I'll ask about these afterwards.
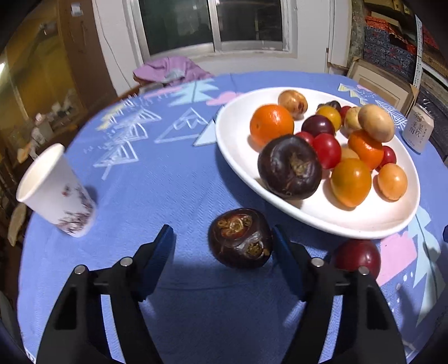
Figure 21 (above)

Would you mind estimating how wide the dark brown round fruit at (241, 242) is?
The span of the dark brown round fruit at (241, 242) from edge to edge is 42 millimetres.
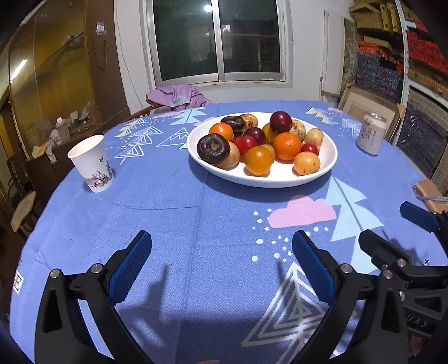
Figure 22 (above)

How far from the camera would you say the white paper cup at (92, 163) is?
Relative to the camera, the white paper cup at (92, 163) sits at a depth of 215 millimetres.
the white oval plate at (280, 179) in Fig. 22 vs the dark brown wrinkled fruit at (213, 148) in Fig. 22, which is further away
Between the white oval plate at (280, 179) in Fig. 22 and the dark brown wrinkled fruit at (213, 148) in Fig. 22, the more distant from the lens is the dark brown wrinkled fruit.
